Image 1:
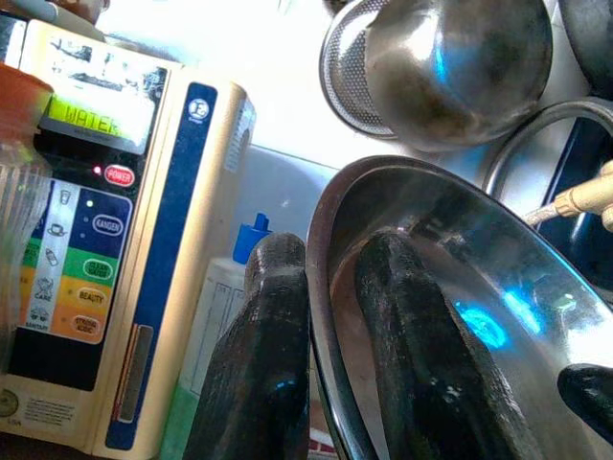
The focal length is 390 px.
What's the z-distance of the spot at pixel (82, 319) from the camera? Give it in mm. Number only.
249
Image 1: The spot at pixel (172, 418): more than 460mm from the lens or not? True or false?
false
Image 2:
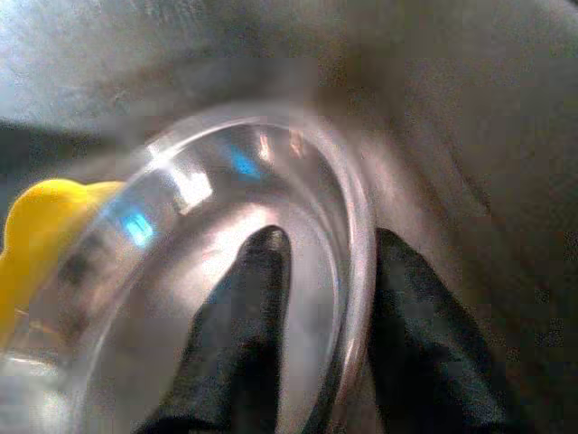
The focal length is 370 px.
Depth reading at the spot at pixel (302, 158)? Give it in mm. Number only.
125
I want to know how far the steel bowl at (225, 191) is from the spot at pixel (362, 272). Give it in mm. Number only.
99
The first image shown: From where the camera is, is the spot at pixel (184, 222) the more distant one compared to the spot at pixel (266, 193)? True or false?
false
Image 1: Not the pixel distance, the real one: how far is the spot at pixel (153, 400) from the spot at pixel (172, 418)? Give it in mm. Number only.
18
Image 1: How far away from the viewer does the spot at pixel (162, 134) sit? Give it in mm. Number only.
245
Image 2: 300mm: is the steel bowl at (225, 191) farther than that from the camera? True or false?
false
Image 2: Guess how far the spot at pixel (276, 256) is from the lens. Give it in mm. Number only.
80
